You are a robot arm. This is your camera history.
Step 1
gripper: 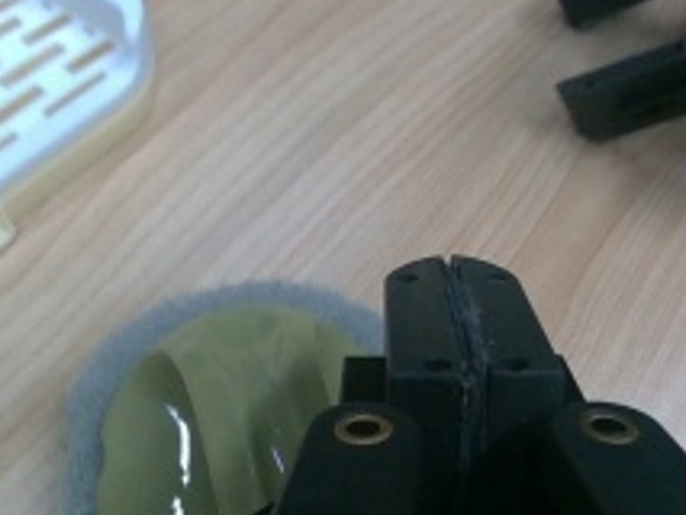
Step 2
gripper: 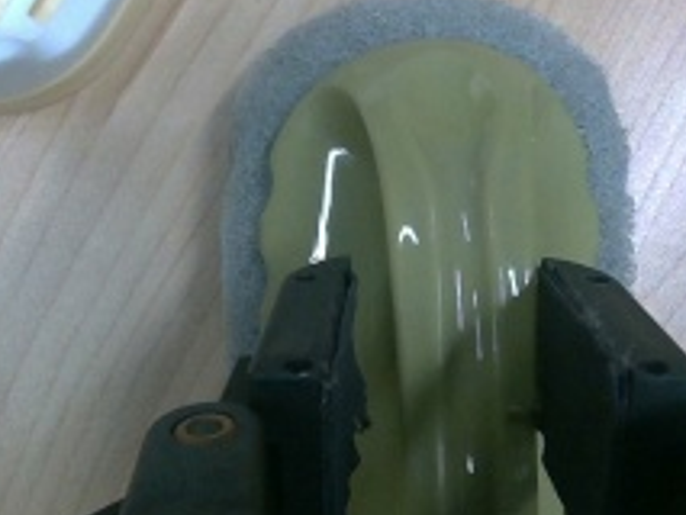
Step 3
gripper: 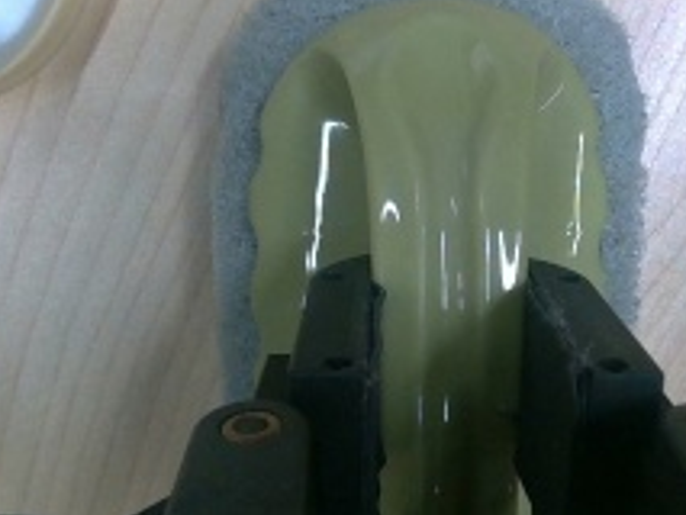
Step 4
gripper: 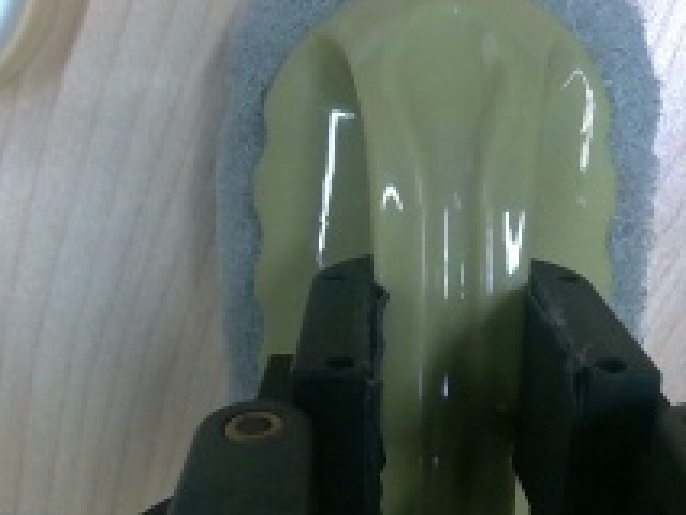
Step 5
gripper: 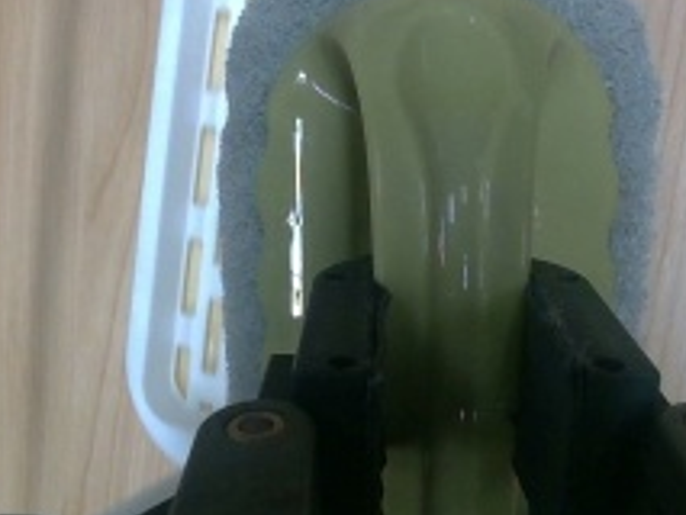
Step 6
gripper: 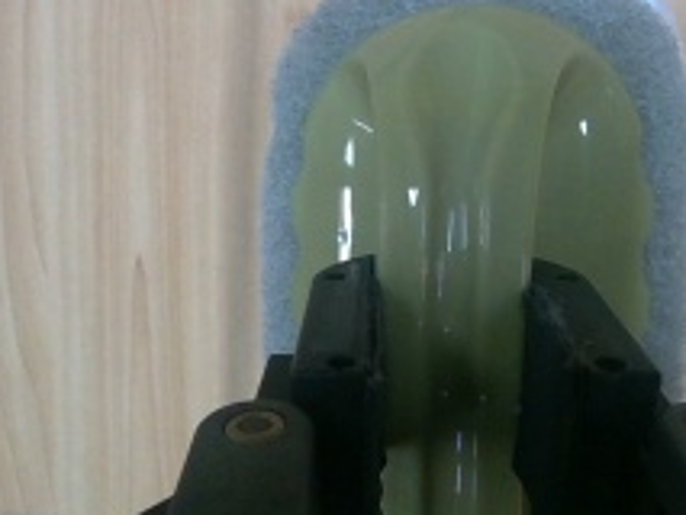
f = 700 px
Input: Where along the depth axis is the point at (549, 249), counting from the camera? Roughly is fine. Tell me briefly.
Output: 11 centimetres.
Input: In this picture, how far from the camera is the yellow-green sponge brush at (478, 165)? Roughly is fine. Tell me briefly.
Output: Its depth is about 9 centimetres.
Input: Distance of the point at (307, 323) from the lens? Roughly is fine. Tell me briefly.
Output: I'd say 9 centimetres.
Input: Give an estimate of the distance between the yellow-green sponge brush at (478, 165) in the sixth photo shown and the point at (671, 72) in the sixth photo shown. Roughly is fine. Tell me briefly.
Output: Estimated: 5 centimetres.
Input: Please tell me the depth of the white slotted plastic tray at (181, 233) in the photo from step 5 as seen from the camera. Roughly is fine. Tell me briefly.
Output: Close to 20 centimetres.
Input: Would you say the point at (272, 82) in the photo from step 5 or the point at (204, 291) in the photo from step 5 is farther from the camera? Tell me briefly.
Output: The point at (204, 291) in the photo from step 5, I'd say.
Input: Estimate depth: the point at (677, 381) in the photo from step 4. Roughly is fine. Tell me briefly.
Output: The camera is 15 centimetres from the point at (677, 381) in the photo from step 4.
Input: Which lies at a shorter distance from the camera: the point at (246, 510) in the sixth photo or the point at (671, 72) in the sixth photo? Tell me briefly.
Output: It looks like the point at (246, 510) in the sixth photo is nearer.
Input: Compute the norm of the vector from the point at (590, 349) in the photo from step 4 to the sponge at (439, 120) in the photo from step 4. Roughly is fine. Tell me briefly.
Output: approx 4 centimetres
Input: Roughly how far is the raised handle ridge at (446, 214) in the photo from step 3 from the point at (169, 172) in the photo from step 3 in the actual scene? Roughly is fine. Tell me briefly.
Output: roughly 8 centimetres
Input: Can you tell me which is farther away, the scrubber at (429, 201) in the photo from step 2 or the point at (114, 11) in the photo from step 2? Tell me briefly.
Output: The point at (114, 11) in the photo from step 2, by depth.
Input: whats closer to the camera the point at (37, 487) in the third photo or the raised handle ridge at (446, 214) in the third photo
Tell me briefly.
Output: Looks like the raised handle ridge at (446, 214) in the third photo.
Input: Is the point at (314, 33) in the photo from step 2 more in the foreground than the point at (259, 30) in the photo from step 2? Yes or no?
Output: Yes.
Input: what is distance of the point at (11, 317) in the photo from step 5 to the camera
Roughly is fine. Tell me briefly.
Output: The point at (11, 317) in the photo from step 5 sits about 24 centimetres away.
